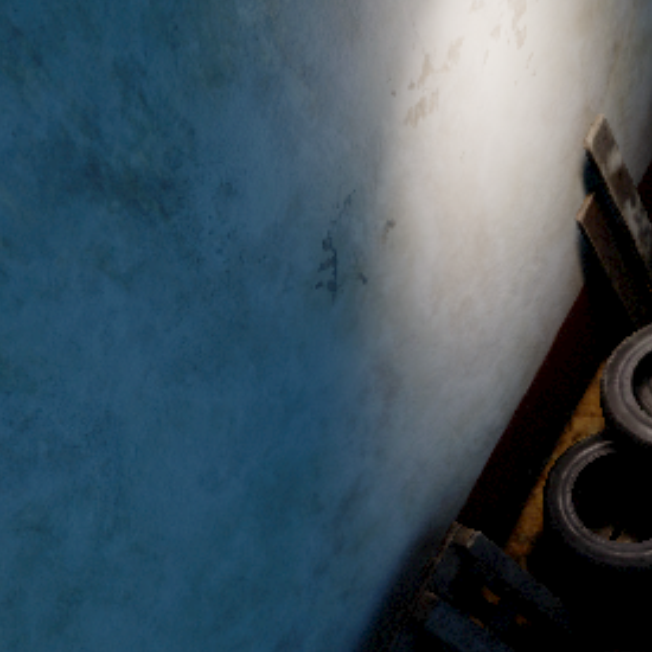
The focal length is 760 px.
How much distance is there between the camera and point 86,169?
1.53 metres

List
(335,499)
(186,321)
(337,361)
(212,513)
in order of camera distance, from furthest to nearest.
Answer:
1. (335,499)
2. (337,361)
3. (212,513)
4. (186,321)

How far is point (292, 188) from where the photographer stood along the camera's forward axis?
6.82ft

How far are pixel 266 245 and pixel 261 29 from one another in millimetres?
510

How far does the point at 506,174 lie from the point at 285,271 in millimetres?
1261

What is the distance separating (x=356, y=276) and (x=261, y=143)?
24.7 inches

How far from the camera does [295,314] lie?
2226 millimetres

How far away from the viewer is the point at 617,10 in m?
3.45

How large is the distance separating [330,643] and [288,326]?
4.92 ft

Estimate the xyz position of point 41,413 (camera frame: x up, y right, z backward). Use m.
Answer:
(-0.19, -0.62, -1.57)

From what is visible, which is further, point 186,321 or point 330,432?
point 330,432

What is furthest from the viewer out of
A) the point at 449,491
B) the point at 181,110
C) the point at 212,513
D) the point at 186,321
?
the point at 449,491

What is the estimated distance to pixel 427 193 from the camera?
8.67 ft

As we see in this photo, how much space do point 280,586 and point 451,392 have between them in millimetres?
1121

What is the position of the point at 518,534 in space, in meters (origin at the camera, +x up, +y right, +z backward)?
(-1.19, 1.04, -4.35)

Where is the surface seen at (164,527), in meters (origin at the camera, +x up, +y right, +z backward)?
(-0.56, -0.45, -1.99)

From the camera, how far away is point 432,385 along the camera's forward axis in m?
3.06

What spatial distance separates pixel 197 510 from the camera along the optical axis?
209 cm

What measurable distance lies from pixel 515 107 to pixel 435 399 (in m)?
1.10

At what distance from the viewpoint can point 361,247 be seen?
7.91 feet

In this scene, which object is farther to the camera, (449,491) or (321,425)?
(449,491)

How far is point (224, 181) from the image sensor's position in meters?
1.86
